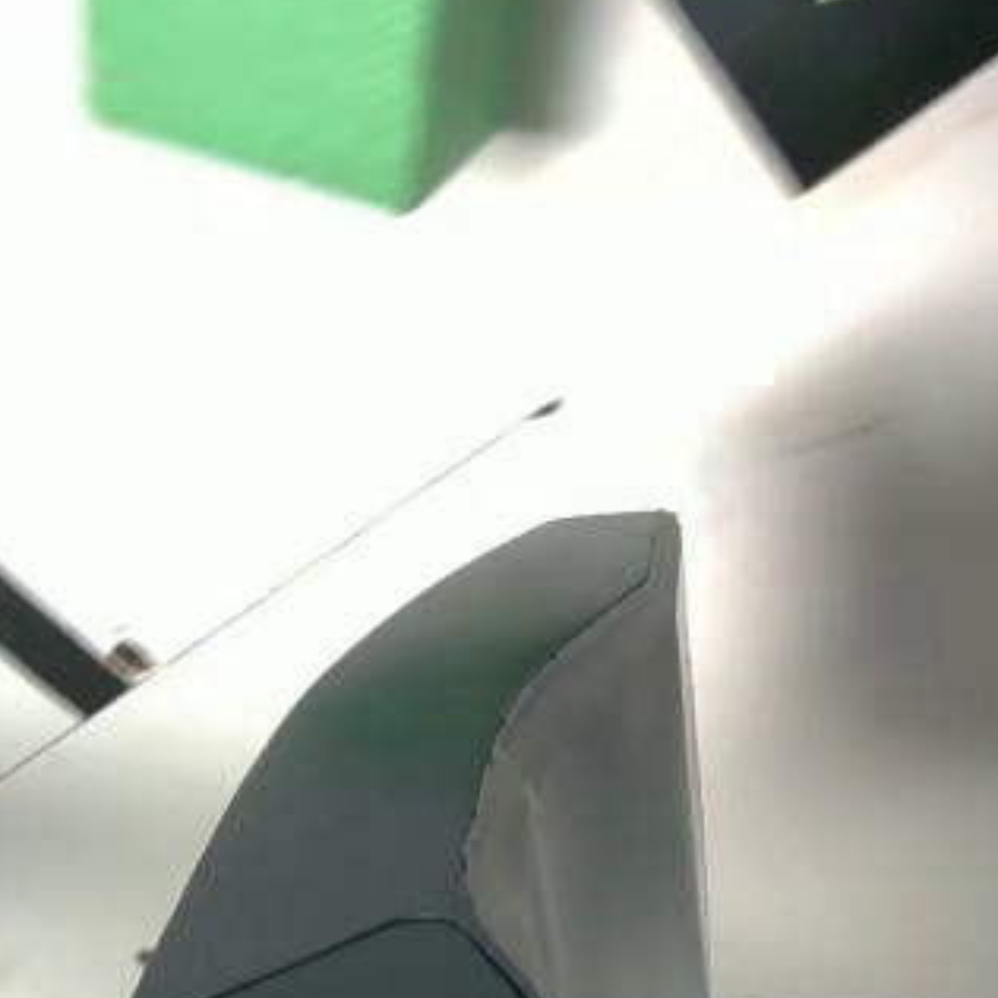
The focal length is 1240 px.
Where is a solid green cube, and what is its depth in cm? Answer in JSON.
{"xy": [304, 30], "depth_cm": 13.3}
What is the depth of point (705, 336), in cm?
19.0
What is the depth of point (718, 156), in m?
0.173
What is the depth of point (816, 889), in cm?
25.8
